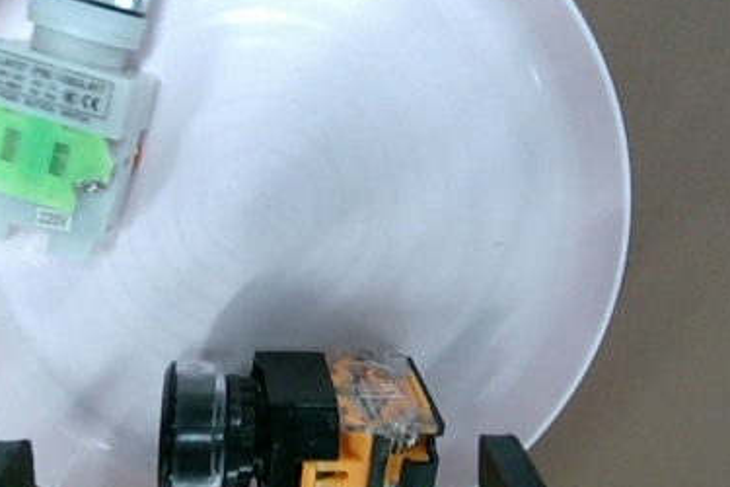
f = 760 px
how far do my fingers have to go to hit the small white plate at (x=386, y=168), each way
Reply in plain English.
3.3 centimetres right, 5.7 centimetres up and 4.6 centimetres forward to reach the small white plate.
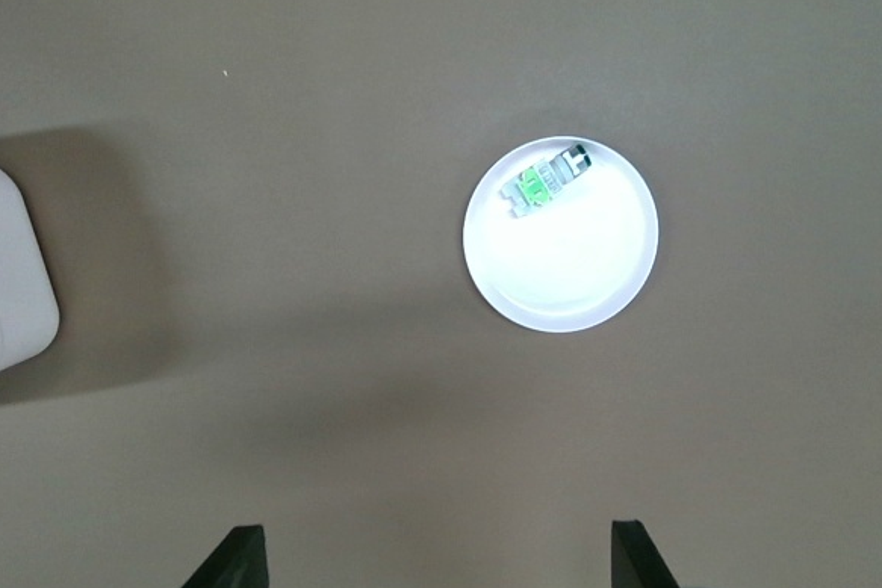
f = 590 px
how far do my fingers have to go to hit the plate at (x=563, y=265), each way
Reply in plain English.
9.9 centimetres right, 6.5 centimetres up and 42.4 centimetres forward to reach the plate at (x=563, y=265).
